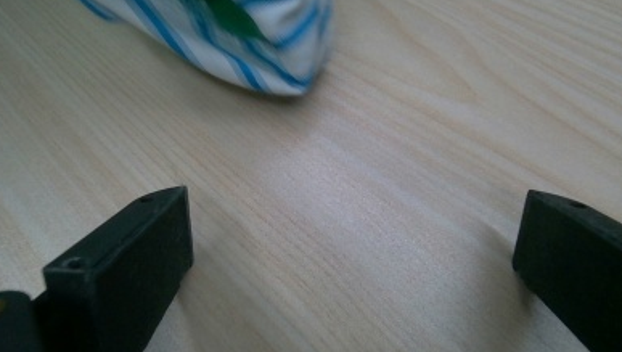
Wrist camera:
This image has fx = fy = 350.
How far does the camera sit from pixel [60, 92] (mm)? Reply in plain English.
Pixel [60, 92] appears at a camera distance of 128 mm.
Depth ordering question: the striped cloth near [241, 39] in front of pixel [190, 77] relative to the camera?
yes
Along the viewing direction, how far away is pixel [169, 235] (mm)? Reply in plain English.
The distance from the camera to pixel [169, 235] is 74 mm.
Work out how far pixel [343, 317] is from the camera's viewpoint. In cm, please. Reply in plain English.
Pixel [343, 317] sits 9.2 cm from the camera.
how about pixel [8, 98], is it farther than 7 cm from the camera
yes
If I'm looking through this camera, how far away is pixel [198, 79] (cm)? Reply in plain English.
The camera sees pixel [198, 79] at a depth of 12.9 cm.
